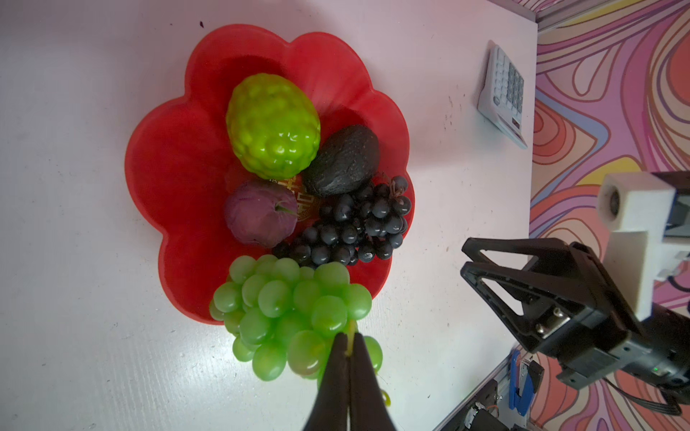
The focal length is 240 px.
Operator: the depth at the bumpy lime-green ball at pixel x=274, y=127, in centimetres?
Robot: The camera sees the bumpy lime-green ball at pixel x=274, y=127 at a depth of 17cm.
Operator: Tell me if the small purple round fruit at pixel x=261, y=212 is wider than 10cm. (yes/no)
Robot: no
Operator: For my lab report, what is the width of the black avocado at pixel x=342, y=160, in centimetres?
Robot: The width of the black avocado at pixel x=342, y=160 is 5cm.
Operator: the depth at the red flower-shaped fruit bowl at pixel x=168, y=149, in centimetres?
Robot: The camera sees the red flower-shaped fruit bowl at pixel x=168, y=149 at a depth of 17cm.
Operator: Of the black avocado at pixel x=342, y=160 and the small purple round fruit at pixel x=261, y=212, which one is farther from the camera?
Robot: As for the small purple round fruit at pixel x=261, y=212 and the black avocado at pixel x=342, y=160, the farther away is the black avocado.
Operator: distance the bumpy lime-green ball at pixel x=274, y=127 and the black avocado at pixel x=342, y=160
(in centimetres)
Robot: distance from the bumpy lime-green ball at pixel x=274, y=127 to the black avocado at pixel x=342, y=160 is roughly 7cm
